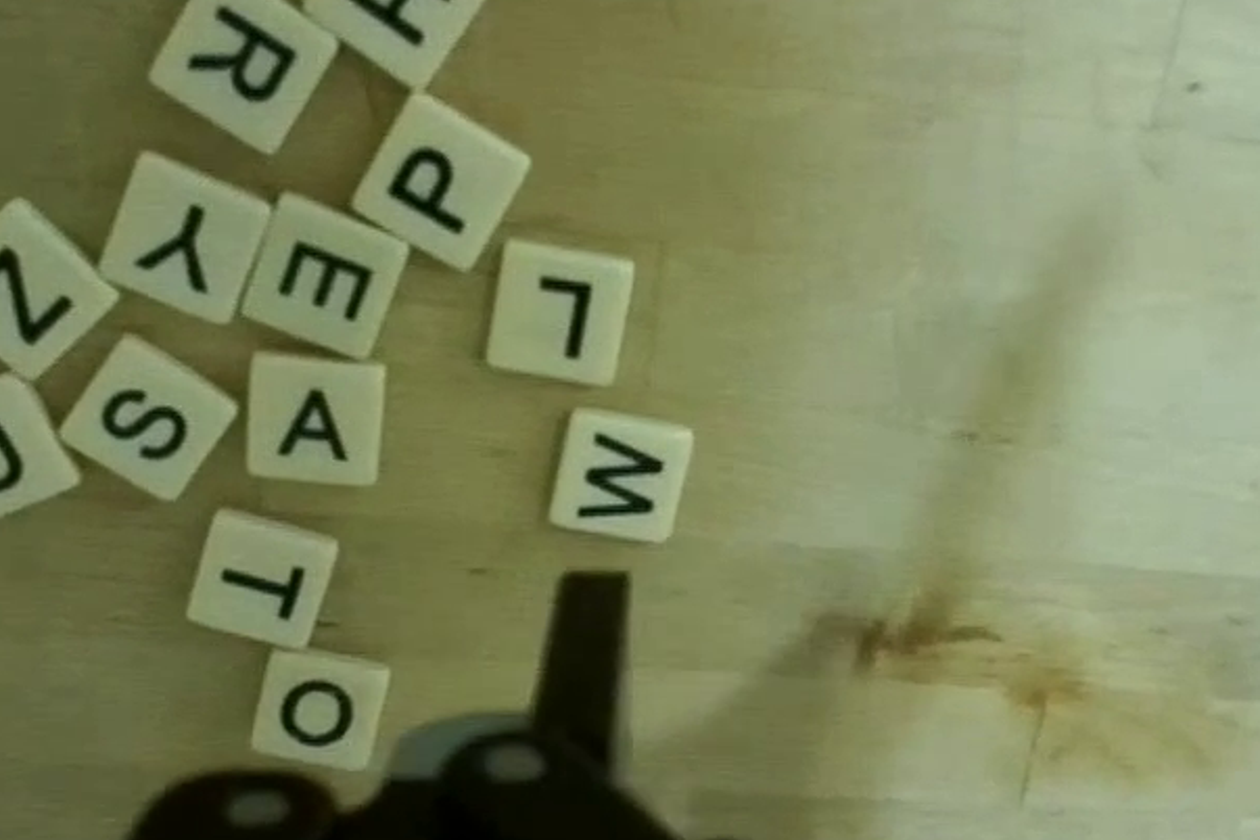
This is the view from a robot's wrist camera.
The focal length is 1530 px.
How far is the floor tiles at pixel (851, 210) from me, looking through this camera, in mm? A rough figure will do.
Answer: not in view
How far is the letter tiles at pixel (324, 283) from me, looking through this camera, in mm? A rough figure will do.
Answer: 215 millimeters
